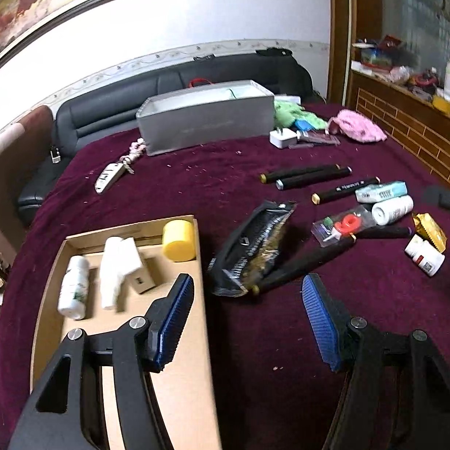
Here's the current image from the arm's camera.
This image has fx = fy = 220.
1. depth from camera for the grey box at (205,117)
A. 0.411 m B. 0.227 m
A
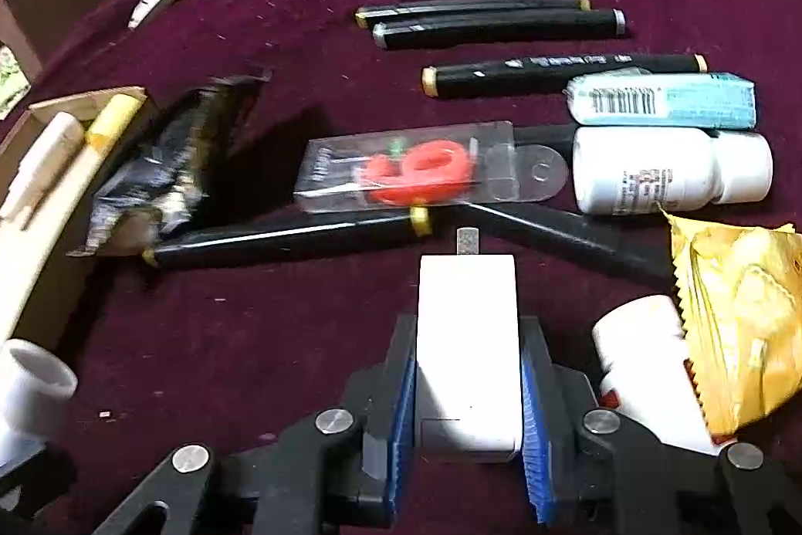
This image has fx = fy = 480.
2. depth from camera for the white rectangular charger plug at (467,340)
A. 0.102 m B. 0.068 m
A
